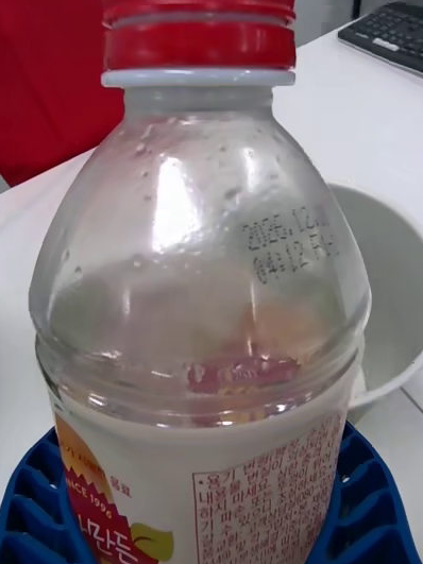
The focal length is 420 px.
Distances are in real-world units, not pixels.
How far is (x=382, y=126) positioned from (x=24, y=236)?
2.084ft

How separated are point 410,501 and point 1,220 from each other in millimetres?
737

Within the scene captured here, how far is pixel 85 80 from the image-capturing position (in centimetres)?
73.2

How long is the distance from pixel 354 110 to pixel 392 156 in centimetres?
13.3

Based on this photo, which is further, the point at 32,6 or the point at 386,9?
the point at 386,9

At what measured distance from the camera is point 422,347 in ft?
0.95

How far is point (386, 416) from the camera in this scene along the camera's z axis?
464 millimetres

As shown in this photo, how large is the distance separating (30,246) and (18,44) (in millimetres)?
319

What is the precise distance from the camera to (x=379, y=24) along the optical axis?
2.812 feet

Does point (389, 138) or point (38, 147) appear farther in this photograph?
point (38, 147)

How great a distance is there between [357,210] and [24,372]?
463mm

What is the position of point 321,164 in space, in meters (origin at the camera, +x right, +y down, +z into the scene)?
(0.179, -0.192, 0.685)

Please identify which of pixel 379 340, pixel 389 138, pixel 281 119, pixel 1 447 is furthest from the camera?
pixel 281 119

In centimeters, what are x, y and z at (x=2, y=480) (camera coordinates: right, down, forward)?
(-24.5, 23.4, 47.8)

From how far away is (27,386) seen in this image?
21.41 inches

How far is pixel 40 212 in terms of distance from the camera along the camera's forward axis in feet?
2.41

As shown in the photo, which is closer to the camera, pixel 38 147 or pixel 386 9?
pixel 38 147

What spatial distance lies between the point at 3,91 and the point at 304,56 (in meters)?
0.59

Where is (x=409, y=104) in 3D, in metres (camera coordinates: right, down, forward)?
(0.344, -0.309, 0.729)

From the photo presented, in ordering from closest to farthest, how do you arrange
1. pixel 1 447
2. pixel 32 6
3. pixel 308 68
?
pixel 1 447, pixel 32 6, pixel 308 68

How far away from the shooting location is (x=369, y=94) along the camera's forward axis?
76.3 cm

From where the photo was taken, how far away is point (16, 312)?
0.61 m

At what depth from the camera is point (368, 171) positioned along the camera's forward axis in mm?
659
